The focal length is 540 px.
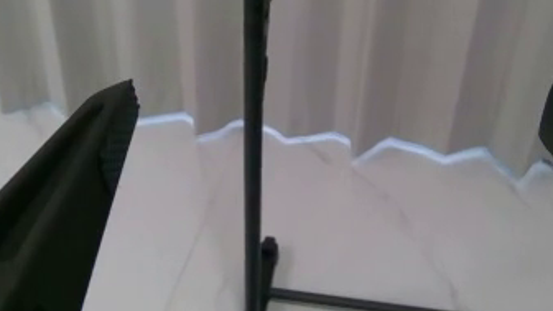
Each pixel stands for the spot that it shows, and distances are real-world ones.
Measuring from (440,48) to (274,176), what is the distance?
1.664 feet

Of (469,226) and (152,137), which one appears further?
(152,137)

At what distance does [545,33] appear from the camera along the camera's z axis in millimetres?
1164

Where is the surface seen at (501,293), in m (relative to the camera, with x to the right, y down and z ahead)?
(0.434, 0.265, 1.036)

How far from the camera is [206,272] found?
105.2 cm

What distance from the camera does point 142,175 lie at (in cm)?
128.4

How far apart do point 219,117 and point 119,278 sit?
0.55m

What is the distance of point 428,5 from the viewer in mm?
1211

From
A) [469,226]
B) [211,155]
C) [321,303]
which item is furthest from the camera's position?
[211,155]

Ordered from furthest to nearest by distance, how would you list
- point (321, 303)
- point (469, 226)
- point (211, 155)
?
point (211, 155) > point (469, 226) > point (321, 303)

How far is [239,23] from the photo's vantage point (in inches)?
51.78

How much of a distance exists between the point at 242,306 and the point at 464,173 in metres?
0.69

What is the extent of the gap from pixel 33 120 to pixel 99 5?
364mm

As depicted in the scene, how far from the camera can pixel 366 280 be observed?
105.1cm

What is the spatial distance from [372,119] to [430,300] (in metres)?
0.51

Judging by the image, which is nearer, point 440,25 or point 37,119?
point 440,25

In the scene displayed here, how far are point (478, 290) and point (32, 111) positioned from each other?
1.21 meters

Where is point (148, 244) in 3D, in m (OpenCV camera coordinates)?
(-0.253, 0.176, 1.102)

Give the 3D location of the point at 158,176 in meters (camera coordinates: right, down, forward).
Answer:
(-0.275, 0.048, 1.283)

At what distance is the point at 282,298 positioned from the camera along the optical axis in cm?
99.9

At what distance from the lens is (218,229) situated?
1.15m

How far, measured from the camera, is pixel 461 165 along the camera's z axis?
138.0cm

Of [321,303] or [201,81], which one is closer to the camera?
[321,303]
